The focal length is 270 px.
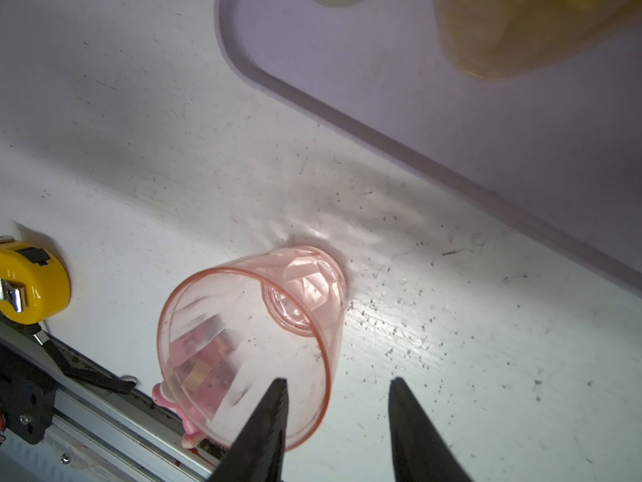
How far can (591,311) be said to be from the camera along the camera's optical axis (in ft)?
0.439

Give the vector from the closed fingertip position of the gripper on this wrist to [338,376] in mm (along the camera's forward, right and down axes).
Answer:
(90, 7, 37)

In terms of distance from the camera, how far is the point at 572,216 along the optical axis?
0.412ft

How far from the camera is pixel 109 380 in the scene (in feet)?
0.813

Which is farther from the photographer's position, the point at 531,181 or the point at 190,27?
the point at 190,27

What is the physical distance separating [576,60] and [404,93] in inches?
3.00

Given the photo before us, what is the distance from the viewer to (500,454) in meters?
0.163

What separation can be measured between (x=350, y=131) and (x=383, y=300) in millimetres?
95

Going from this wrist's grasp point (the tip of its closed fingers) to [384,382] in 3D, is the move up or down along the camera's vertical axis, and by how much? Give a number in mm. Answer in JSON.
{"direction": "down", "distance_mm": 38}

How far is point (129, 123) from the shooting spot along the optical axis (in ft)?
0.631

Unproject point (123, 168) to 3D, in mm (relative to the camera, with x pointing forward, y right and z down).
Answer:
(201, -140, -49)

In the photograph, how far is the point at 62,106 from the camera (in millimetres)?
206

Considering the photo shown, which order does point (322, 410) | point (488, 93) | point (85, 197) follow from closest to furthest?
1. point (322, 410)
2. point (488, 93)
3. point (85, 197)

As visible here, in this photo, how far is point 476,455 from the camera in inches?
6.61

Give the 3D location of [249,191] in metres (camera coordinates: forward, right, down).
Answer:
(0.176, -0.045, -0.030)

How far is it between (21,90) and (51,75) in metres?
0.033

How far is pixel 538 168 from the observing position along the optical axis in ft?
0.412

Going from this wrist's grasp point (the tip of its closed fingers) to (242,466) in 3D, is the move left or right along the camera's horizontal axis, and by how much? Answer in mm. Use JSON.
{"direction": "left", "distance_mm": 23}

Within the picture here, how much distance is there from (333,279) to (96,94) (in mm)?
202

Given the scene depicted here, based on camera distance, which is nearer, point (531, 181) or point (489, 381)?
point (531, 181)

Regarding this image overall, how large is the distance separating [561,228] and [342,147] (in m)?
0.120

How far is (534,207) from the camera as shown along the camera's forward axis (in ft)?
0.423

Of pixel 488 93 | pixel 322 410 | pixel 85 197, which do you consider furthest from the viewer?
pixel 85 197

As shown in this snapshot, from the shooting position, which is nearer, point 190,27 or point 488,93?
point 488,93

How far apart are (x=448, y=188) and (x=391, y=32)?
0.079m

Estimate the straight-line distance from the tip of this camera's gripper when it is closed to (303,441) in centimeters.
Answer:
2.7

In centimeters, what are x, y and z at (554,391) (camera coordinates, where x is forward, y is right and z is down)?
(14.7, 13.3, 8.1)
